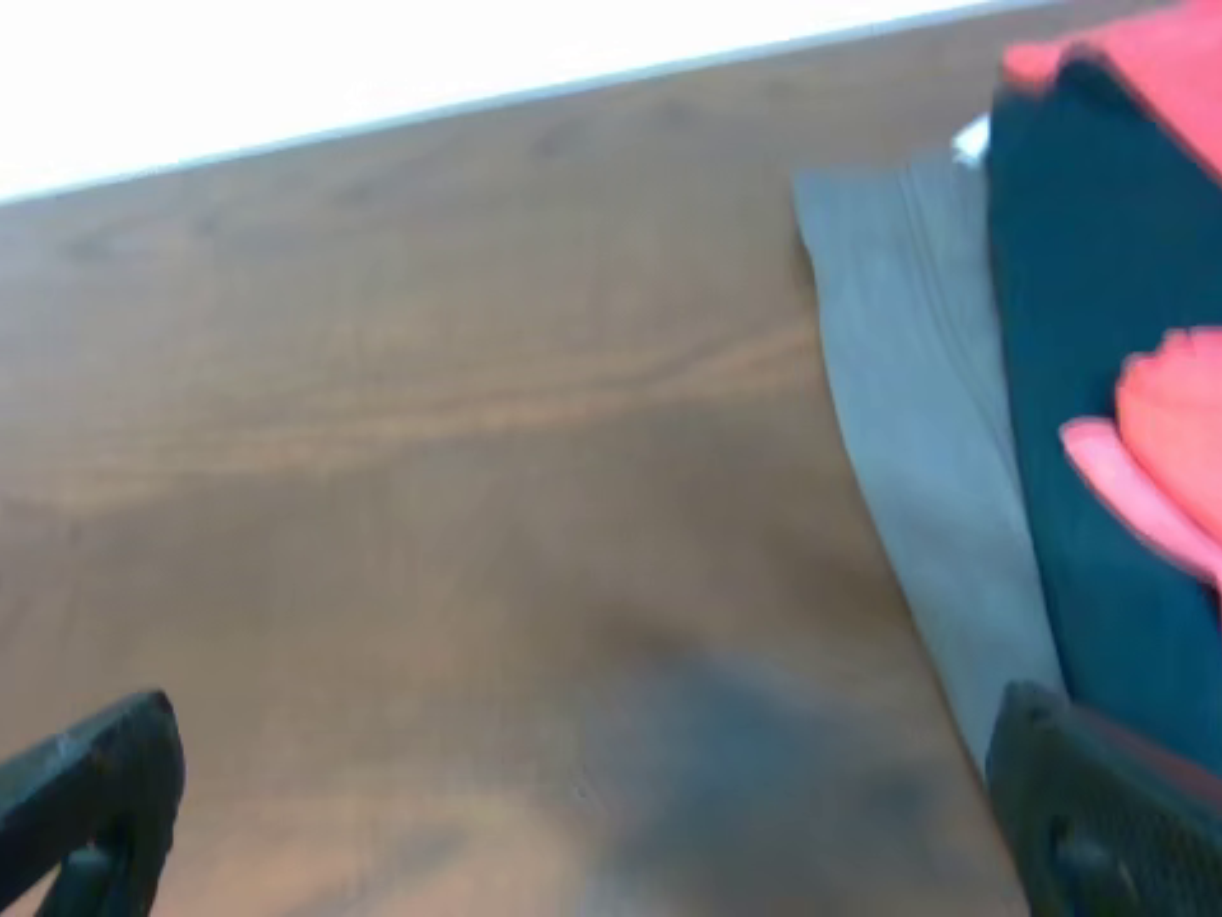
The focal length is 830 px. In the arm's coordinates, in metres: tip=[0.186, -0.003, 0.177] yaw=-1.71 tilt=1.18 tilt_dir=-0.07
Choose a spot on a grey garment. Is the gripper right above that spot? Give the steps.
Grey garment: at (894, 225)
Spot straight below the gripper: below the picture
Offset right in the picture ≈ 0.130 m
Offset up in the picture ≈ 0.324 m
Picture right, in the arm's axes = (cos(yaw), sin(yaw)) = (cos(-1.71), sin(-1.71)) = (-0.139, -0.990)
Picture up, in the arm's axes = (-sin(yaw), cos(yaw)) = (0.990, -0.139)
Move = offset right × picture right + offset up × picture up = 0.130 × (-0.139, -0.990) + 0.324 × (0.990, -0.139) = (0.303, -0.174) m
Target = tip + move = (0.186, -0.003) + (0.303, -0.174) = (0.489, -0.177) m
Distance to move = √(0.303² + (-0.174)²) = 0.349 m
Lined up (within 0.02 m)? 0.349 ≥ 0.02, so no
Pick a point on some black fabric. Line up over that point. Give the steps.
Black fabric: at (1136, 255)
Spot straight below the gripper: below the picture
Offset right in the picture ≈ 0.213 m
Offset up in the picture ≈ 0.261 m
Picture right, in the arm's axes = (cos(yaw), sin(yaw)) = (cos(-1.71), sin(-1.71)) = (-0.139, -0.990)
Picture up, in the arm's axes = (-sin(yaw), cos(yaw)) = (0.990, -0.139)
Move = offset right × picture right + offset up × picture up = 0.213 × (-0.139, -0.990) + 0.261 × (0.990, -0.139) = (0.229, -0.247) m
Target = tip + move = (0.186, -0.003) + (0.229, -0.247) = (0.415, -0.250) m
Distance to move = √(0.229² + (-0.247)²) = 0.337 m
Lined up to begin with (within 0.02 m)? 0.337 ≥ 0.02, so no
